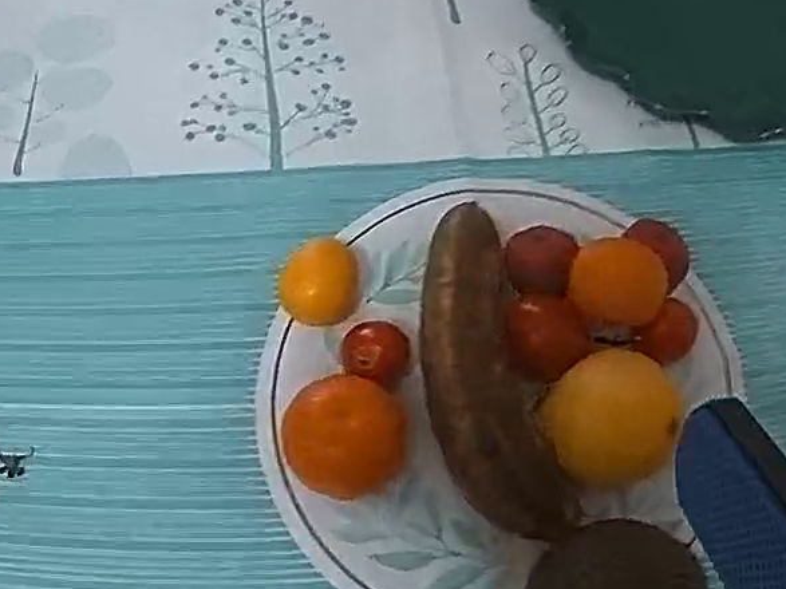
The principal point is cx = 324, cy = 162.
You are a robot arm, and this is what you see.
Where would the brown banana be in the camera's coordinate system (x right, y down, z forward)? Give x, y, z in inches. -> 2.4, 3.9, 10.7
